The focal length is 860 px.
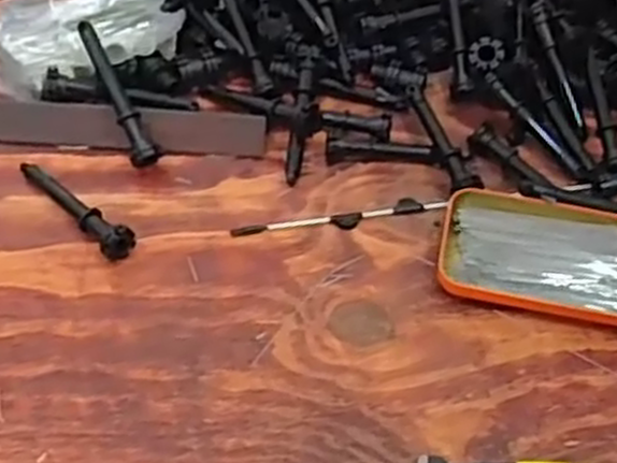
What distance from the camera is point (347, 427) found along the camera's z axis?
449 millimetres

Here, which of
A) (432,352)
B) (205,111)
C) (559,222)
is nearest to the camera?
(432,352)

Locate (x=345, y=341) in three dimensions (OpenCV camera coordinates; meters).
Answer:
(0.021, 0.062, 0.481)

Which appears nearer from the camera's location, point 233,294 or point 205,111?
point 233,294

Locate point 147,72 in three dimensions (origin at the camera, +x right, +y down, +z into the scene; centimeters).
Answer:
(-10.7, -10.5, 60.0)

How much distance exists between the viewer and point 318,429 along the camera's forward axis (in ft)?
1.470

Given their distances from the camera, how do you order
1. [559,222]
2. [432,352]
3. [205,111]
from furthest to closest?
[205,111] > [559,222] > [432,352]

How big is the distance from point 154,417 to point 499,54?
33.6 centimetres

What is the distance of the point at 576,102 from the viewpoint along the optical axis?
600 millimetres

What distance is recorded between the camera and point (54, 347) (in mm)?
475

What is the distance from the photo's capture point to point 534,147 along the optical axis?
584 mm

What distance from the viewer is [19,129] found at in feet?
1.908

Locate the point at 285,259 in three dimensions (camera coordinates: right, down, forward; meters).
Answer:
(-0.013, 0.018, 0.519)

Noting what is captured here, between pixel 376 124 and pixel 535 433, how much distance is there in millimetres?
228

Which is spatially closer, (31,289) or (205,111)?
(31,289)

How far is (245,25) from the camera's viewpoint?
0.617 metres

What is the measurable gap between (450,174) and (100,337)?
23.8cm

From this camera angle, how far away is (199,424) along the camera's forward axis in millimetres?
449

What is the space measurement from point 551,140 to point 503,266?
0.115 m

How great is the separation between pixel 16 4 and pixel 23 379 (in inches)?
10.22

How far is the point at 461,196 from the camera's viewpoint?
0.535 m

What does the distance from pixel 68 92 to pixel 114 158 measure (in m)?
0.050

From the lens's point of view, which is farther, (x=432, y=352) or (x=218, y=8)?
(x=218, y=8)
